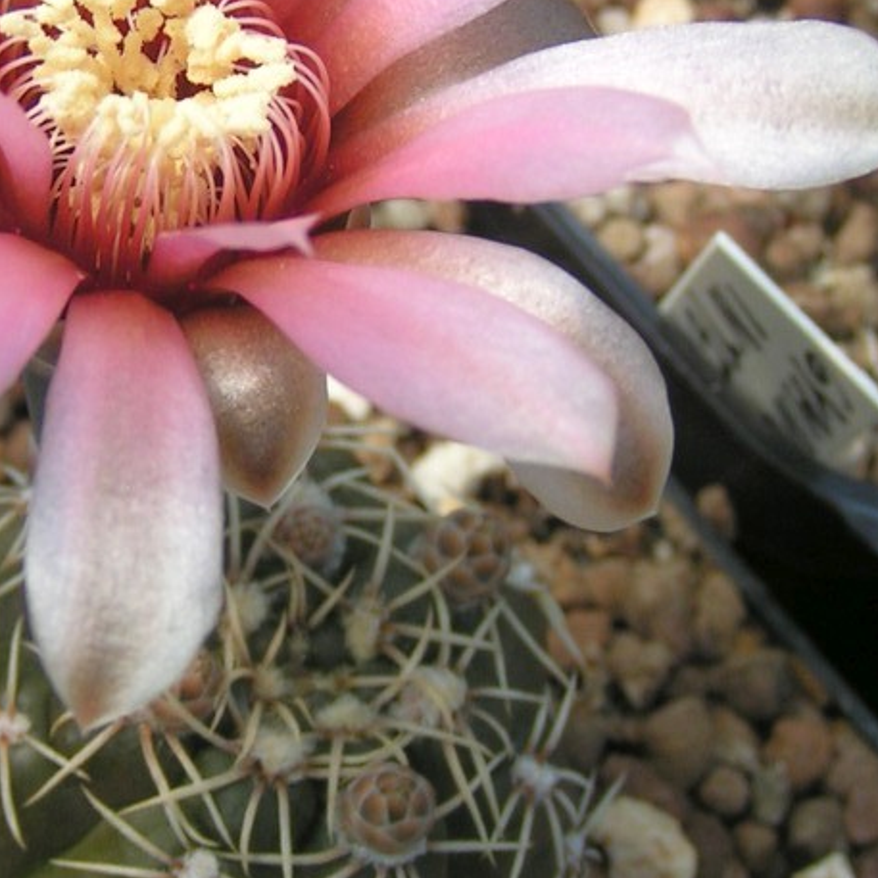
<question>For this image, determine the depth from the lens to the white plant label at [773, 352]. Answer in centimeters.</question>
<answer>Approx. 17.9 cm.</answer>
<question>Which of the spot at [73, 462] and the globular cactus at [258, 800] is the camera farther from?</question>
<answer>The globular cactus at [258, 800].</answer>
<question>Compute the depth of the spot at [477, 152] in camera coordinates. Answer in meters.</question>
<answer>Approx. 0.122 m.</answer>
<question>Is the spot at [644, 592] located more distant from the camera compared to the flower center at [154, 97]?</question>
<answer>Yes.</answer>
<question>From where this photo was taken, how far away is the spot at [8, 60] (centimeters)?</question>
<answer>Approx. 13.8 cm.</answer>
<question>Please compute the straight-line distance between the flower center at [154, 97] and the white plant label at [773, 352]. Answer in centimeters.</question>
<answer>Approx. 5.7 cm.</answer>
